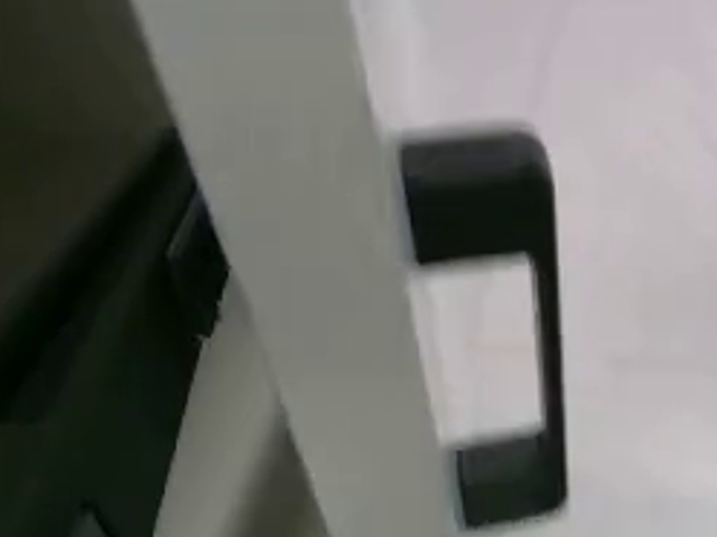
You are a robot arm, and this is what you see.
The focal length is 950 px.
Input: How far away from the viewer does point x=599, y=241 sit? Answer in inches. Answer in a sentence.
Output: Measured from the camera, point x=599, y=241 is 30.9 inches away.
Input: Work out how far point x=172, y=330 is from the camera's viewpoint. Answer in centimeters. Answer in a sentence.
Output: Measured from the camera, point x=172, y=330 is 10.8 centimeters away.
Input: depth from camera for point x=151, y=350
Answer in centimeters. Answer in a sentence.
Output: The range from the camera to point x=151, y=350 is 10.4 centimeters.
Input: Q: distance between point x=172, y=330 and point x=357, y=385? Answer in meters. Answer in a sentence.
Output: As the crow flies, point x=172, y=330 to point x=357, y=385 is 0.024 meters.
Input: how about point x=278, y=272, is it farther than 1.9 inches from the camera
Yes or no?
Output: yes
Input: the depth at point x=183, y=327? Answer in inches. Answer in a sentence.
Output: The estimated depth of point x=183, y=327 from the camera is 4.4 inches.
